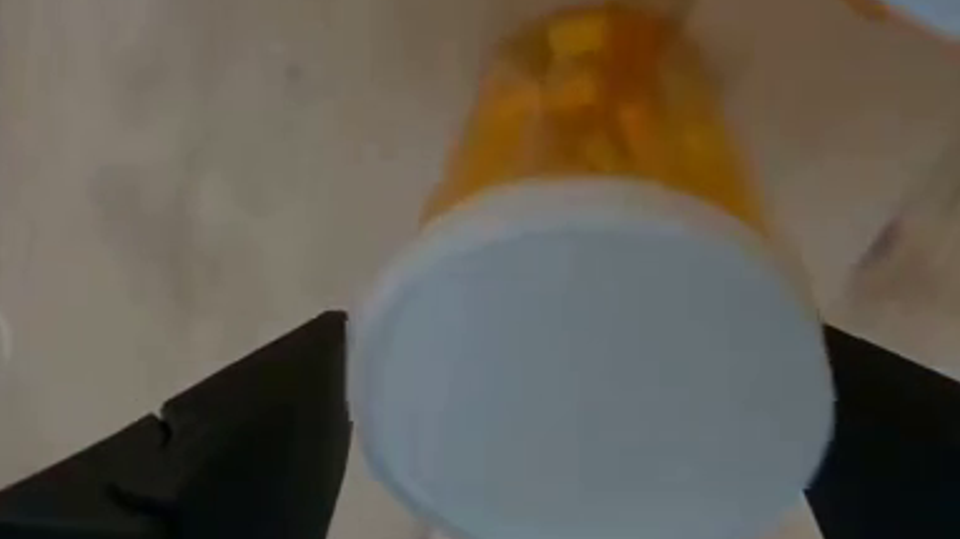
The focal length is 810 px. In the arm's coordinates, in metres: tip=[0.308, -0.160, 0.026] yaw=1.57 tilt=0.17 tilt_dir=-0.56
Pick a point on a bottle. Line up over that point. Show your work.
Bottle: pixel (580, 349)
Going straight down, the gripper lands at: (580, 361)
Error right in the picture: about -0.001 m
Error up in the picture: about 0.021 m
Picture right, in the arm's axes = (cos(yaw), sin(yaw)) = (cos(1.57), sin(1.57)) = (0.001, 1.000)
Picture up, in the arm's axes = (-sin(yaw), cos(yaw)) = (-1.000, 0.001)
Move = error right * picture right + error up * picture up = -0.001 * (0.001, 1.000) + 0.021 * (-1.000, 0.001) = (-0.021, -0.001) m
Goal = tip + move = (0.308, -0.160) + (-0.021, -0.001) = (0.287, -0.161) m
Length of the move = sqrt((-0.021)^2 + (-0.001)^2) = 0.021 m
Lined up before moving (within 0.02 m)? 0.021 >= 0.02, so no
